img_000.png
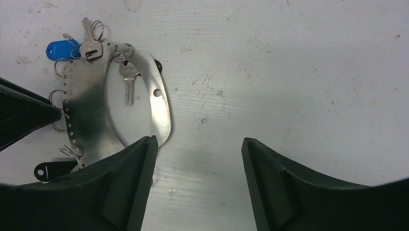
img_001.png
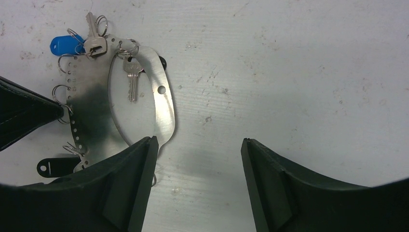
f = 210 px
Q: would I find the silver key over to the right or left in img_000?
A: left
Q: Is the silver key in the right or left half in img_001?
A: left
